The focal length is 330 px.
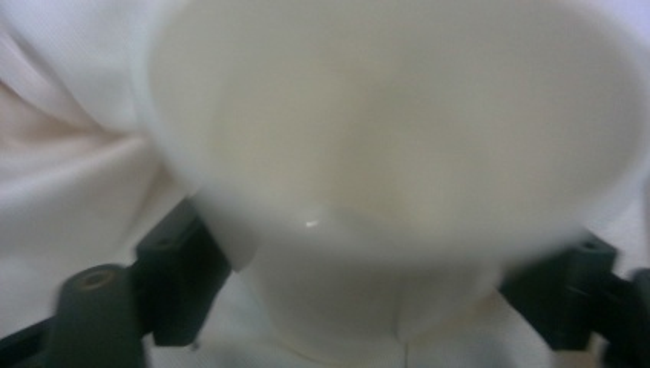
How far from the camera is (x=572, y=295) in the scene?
66mm

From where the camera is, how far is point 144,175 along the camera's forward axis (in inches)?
4.00

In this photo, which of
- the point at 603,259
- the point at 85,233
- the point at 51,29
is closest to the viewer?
the point at 603,259

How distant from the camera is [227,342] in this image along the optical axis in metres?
0.097

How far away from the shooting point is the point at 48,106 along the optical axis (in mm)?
99

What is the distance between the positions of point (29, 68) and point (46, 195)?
36 mm

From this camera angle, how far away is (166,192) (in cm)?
12.4

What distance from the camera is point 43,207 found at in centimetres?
9.6

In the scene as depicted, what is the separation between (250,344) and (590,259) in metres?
0.086

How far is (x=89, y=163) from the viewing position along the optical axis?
0.331ft

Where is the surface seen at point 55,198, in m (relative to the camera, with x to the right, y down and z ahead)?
(-0.079, 0.004, 0.097)

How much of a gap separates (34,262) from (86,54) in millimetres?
65

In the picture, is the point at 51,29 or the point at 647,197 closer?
the point at 51,29

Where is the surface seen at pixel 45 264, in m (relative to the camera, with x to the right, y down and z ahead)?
(-0.083, 0.024, 0.099)

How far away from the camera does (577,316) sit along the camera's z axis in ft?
0.220

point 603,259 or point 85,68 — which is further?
point 85,68

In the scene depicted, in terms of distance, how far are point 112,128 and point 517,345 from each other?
0.468 feet

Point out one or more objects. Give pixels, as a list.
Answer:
- white cup (384, 154)
